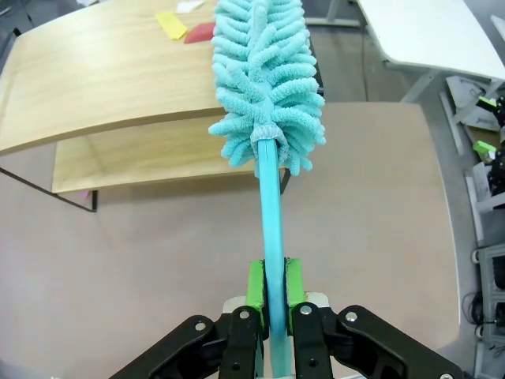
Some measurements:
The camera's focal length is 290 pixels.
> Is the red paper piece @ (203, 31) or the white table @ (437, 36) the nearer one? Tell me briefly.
The closer one is the red paper piece.
